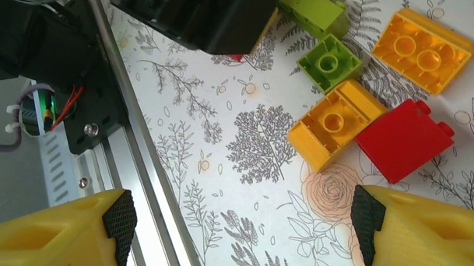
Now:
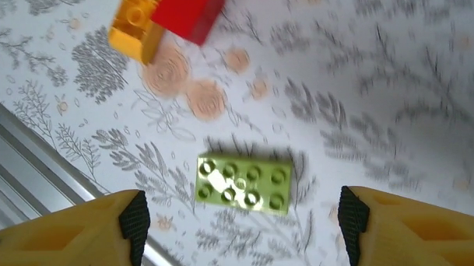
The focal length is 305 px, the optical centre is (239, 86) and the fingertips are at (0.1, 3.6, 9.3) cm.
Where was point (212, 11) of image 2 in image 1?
[429, 157]
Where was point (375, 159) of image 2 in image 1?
out of view
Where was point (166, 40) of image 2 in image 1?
[349, 156]
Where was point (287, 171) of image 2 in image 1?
out of view
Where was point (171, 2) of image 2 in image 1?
[385, 128]
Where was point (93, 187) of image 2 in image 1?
out of view
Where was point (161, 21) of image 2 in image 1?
[366, 145]
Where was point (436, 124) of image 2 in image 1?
out of view
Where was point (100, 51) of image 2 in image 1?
[267, 130]
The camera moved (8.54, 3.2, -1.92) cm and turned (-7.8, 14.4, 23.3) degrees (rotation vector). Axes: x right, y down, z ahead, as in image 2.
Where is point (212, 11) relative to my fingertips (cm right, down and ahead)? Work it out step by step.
Match in image 1: (429, 157)
Lens distortion: small
With the camera's turn undone = (429, 157) rotated by (7.8, -14.4, -23.3) degrees = (339, 53)
Disparity in x = 339 - 212 = 127 px
Pixels from centre = 339 - 239 = 100 px
Depth = (focal length · move right - pixels from centre · move ahead) / disparity = (305 · 8.54 - 100 · (-1.92)) / 127 = (2604.7 - (-192)) / 127 = 2796.7 / 127 = 22.0 cm
Right of the camera = (x - centre x) · depth / focal length = (212 - 239) · 22.0 / 305 = -1.9 cm
Down from the camera = (y - centre y) · depth / focal length = (11 - 86) · 22.0 / 305 = -5.4 cm
From the fingertips = (right, down, depth) - fingertips = (-1.9, -5.4, 22.0) - (0.1, 3.6, 9.3) = (-2.0, -9.0, 12.7) cm
Between the fingers? no
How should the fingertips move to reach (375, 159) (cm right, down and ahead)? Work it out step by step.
Match in image 1: out of view, so can't triangulate
Estimated depth ≈ 19.8 cm
Right of the camera = (x - centre x) · depth / focal length = (375 - 239) · 19.8 / 305 = 8.8 cm
Down from the camera = (y - centre y) · depth / focal length = (159 - 86) · 19.8 / 305 = 4.7 cm
From the fingertips = (right, down, depth) - fingertips = (8.8, 4.7, 19.8) - (0.1, 3.6, 9.3) = (8.7, 1.1, 10.5) cm
Between the fingers? no
